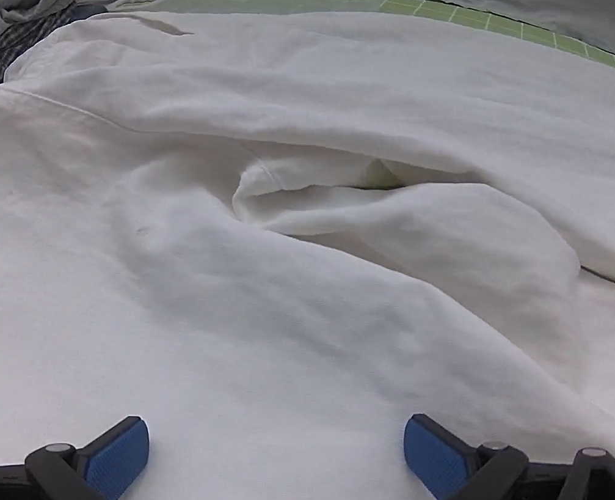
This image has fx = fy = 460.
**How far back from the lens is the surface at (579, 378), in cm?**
16.2 cm.

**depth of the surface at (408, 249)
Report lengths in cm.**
19.0 cm.

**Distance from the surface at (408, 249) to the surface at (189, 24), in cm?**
29.1 cm.

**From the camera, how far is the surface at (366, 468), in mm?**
146 mm.

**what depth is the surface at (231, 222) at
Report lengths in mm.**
202 mm.

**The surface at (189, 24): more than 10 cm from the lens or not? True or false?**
True.

